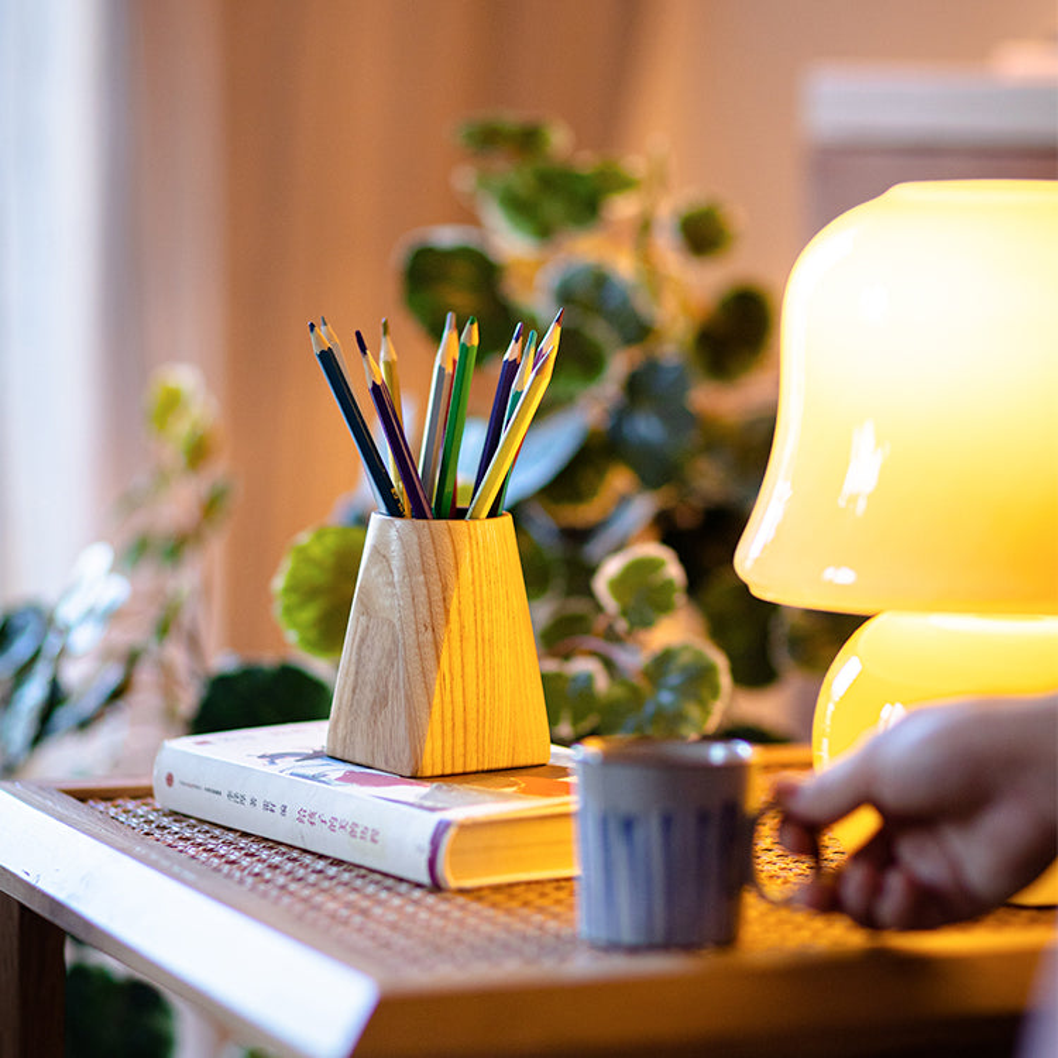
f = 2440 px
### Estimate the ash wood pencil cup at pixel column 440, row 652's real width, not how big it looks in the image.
I'd say 8 centimeters.

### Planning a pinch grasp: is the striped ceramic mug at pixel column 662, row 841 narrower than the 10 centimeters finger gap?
yes

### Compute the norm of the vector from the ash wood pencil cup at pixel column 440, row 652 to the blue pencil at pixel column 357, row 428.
Just about 10 centimeters.

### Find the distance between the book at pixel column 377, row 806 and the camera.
I'd estimate 91 centimeters.

